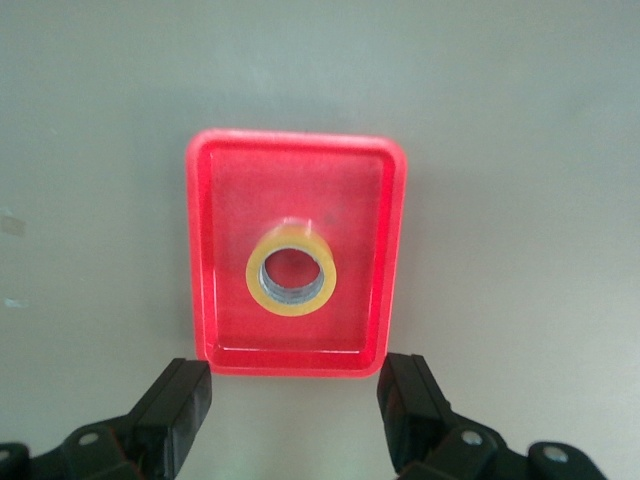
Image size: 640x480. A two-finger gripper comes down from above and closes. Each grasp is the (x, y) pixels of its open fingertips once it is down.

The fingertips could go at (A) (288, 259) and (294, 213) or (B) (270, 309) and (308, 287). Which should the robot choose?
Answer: A

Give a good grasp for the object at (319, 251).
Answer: [[242, 262], [273, 266]]

